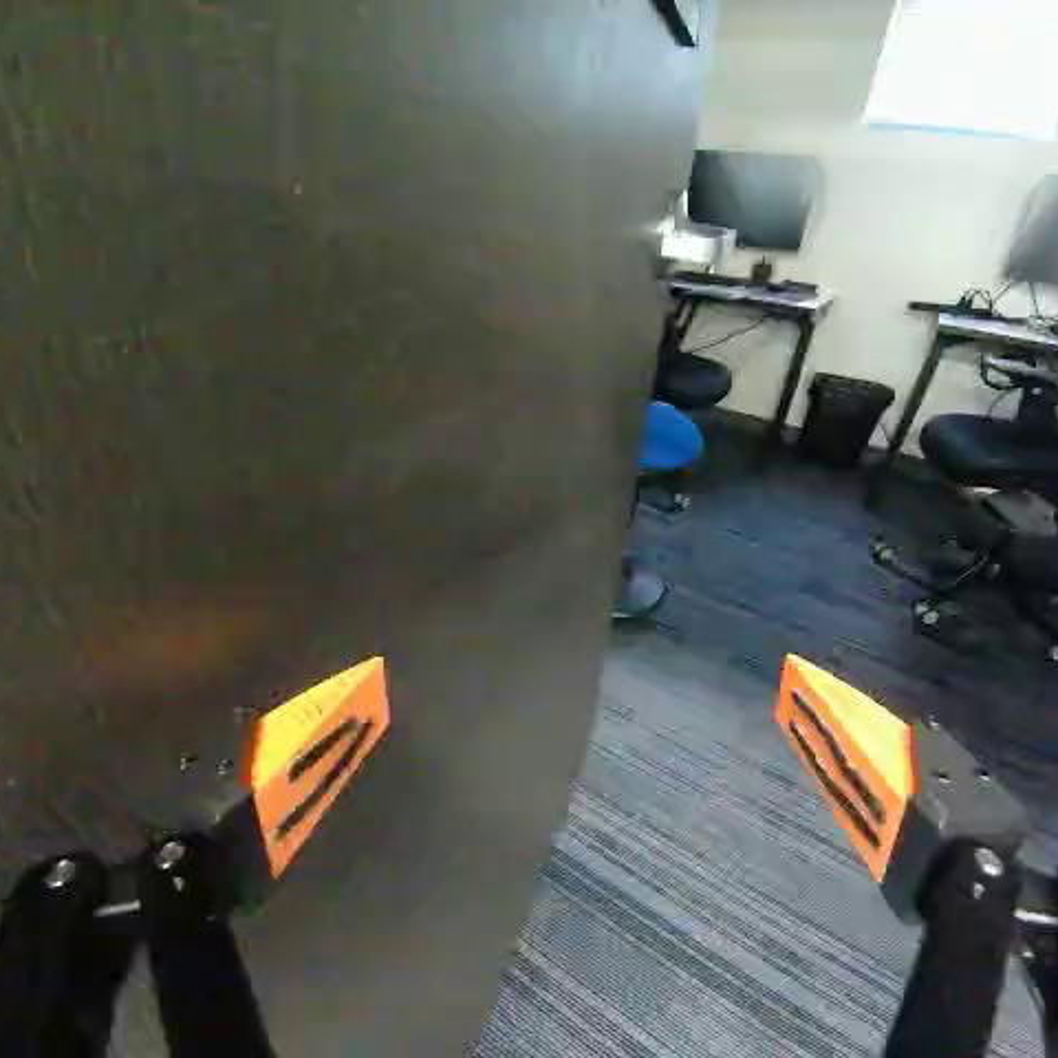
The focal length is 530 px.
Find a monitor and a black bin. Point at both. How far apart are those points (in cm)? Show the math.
Monitor: pixel (759, 197), depth ≈ 237.2 cm
Black bin: pixel (847, 406), depth ≈ 251.6 cm
Offset in the image plane ≈ 103.0 cm
Depth offset = 251.6 - 237.2 = 14.4 cm
Total distance = √(offset in the image plane² + depth offset²) = √(103.0² + 14.4²) = 104.0 cm
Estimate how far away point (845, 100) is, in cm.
221.8
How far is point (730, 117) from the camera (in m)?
2.448
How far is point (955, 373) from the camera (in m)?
2.400
